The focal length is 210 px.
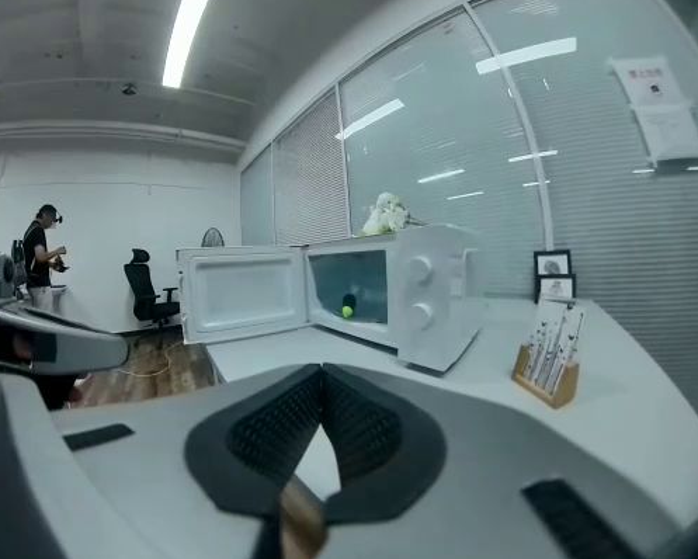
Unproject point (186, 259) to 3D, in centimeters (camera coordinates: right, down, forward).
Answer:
(-39.2, -4.3, 42.4)

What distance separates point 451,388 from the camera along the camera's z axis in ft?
1.011

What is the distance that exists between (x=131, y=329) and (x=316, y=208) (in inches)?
114.61

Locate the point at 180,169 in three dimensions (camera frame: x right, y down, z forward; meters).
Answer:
(-2.413, -1.577, 2.254)

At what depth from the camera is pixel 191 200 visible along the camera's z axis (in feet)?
7.903

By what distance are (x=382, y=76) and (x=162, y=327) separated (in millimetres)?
3473

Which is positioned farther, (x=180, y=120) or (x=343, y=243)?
(x=180, y=120)

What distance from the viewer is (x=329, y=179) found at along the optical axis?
149.0 centimetres

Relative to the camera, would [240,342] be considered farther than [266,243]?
No

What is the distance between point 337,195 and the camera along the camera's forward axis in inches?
57.36

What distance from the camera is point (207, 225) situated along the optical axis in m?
2.570

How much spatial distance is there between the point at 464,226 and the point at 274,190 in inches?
74.22

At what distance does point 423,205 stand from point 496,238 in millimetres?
392

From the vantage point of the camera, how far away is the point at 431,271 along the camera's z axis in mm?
332

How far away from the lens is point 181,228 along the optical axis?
7.731 ft

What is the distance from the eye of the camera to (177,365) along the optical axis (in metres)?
1.565

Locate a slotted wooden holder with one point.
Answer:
[565, 386]

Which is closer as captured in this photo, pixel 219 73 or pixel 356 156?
pixel 356 156
